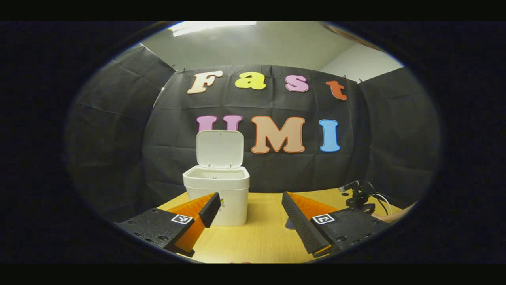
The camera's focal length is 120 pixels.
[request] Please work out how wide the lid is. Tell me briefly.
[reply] 20.3 cm, roughly.
